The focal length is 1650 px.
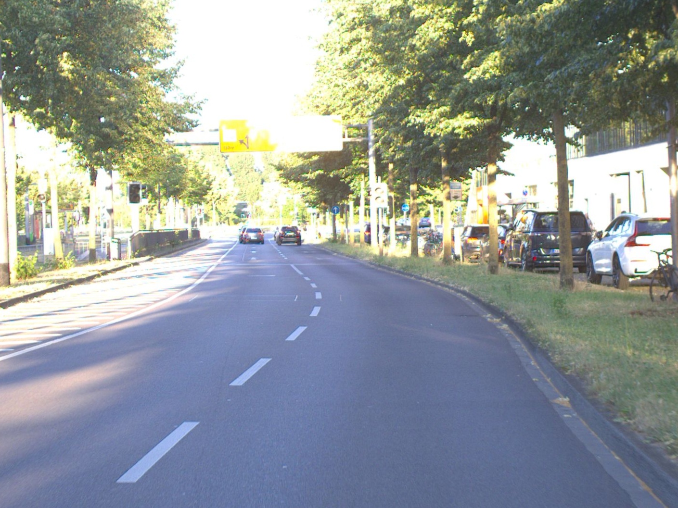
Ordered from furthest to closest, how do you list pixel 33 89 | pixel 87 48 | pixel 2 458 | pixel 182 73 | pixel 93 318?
pixel 182 73, pixel 87 48, pixel 33 89, pixel 93 318, pixel 2 458

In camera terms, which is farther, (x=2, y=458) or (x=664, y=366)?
(x=664, y=366)

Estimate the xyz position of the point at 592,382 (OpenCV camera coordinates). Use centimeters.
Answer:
(212, 107, 1385)

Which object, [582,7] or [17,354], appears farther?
[582,7]

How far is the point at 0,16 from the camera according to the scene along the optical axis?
32.9 m

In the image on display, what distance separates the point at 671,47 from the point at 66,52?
851 inches

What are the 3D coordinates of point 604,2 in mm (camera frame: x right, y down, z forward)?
(3721, -3501, 23194)

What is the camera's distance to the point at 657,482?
953 cm

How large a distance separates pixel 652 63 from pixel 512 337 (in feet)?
16.3

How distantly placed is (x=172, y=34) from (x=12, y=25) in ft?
45.7

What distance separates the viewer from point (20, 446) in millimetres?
10831

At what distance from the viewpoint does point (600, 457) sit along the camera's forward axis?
10548 mm

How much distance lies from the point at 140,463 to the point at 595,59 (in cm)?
1639

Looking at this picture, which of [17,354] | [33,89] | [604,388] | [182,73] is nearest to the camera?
[604,388]

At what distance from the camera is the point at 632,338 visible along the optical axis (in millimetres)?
16955

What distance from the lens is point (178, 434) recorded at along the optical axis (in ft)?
38.0

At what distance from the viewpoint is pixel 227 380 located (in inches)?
605

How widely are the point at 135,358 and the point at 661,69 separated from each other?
32.5 feet

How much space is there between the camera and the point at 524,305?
25488 millimetres

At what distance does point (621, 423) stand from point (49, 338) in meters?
10.9

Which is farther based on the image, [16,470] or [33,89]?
[33,89]

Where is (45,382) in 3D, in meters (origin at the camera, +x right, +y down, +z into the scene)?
(-2.70, 1.18, 15.09)

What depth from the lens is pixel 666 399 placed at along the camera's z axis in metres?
11.5
